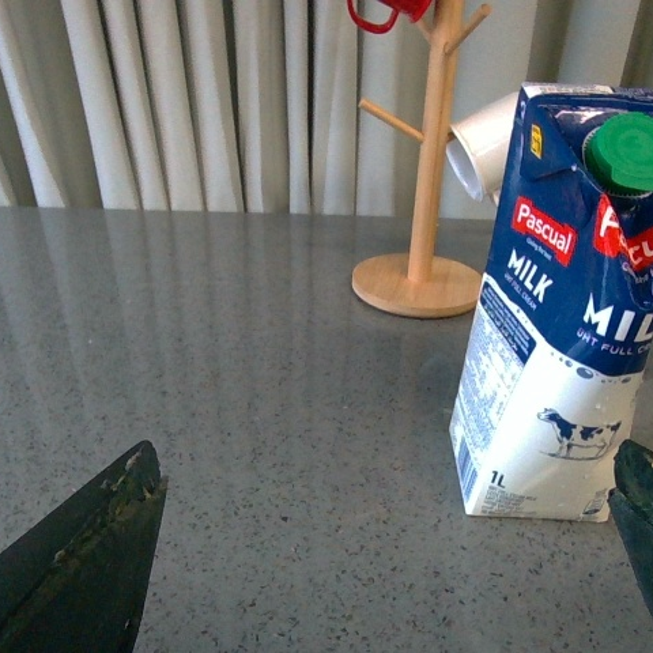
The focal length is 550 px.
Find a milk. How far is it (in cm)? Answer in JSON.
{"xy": [576, 298], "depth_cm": 20.9}
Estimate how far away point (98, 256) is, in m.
0.573
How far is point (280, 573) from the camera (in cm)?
24.9
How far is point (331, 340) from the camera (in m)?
0.438
